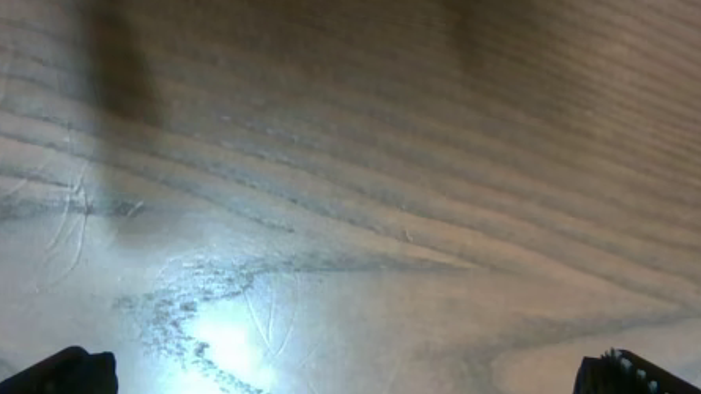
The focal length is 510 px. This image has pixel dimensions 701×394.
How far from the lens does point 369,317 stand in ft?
0.58

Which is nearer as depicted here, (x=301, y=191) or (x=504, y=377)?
(x=301, y=191)

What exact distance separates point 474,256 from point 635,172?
6.6cm

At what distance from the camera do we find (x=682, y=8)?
16.8cm

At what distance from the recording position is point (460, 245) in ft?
0.57

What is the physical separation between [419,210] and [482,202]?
22 millimetres

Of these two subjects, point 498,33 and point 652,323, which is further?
point 652,323

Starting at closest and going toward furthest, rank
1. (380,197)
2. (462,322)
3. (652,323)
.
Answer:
(380,197), (462,322), (652,323)

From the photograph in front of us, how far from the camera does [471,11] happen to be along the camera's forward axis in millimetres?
153

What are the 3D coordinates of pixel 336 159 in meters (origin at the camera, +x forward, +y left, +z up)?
(0.157, 0.004, 0.011)

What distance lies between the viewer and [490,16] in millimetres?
155

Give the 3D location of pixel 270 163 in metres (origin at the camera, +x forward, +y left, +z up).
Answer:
(0.152, 0.024, 0.010)

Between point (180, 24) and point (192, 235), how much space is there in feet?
0.20

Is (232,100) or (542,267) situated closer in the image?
(232,100)

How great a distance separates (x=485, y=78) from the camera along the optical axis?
0.16 m

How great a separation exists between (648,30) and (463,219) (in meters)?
0.09

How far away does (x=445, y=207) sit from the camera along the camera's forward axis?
17.0cm

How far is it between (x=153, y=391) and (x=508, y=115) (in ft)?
0.48

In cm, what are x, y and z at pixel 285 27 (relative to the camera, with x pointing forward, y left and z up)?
(14.2, 1.8, 4.7)

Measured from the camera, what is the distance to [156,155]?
0.473 ft

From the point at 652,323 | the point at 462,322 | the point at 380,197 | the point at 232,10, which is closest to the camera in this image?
the point at 232,10

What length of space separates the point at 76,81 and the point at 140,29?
0.02 m

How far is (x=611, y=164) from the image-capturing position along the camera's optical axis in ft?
0.59
